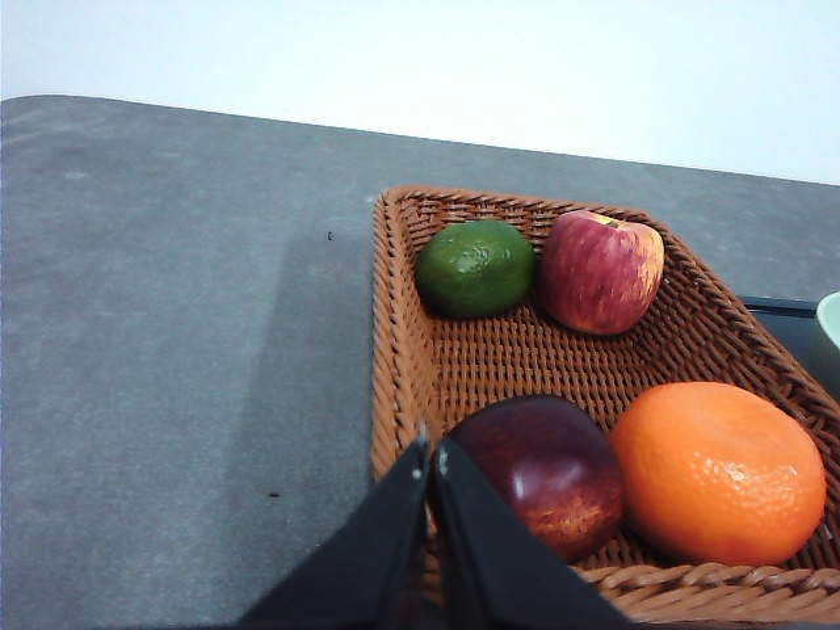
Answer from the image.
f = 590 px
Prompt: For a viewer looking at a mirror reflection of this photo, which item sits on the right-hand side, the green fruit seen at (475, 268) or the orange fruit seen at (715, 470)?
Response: the green fruit

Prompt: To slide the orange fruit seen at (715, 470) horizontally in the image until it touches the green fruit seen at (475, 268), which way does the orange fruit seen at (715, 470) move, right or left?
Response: left

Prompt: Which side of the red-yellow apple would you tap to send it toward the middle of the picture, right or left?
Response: right

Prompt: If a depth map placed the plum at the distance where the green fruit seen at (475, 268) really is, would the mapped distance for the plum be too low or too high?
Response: too high

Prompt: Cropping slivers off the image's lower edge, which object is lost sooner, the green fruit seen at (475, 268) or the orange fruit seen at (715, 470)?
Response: the orange fruit

